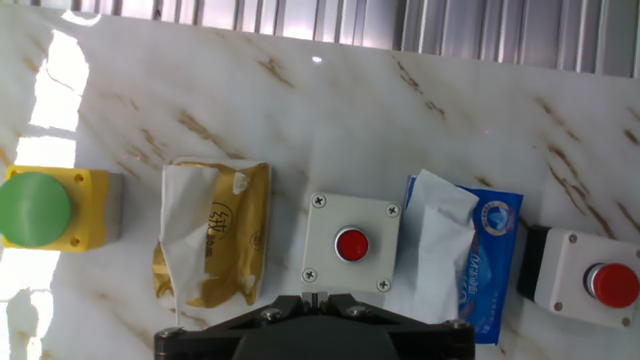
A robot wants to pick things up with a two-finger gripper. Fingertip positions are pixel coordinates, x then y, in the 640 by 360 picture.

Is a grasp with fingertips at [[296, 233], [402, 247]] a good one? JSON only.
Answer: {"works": true}

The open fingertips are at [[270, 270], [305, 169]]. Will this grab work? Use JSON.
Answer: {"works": false, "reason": "slips"}

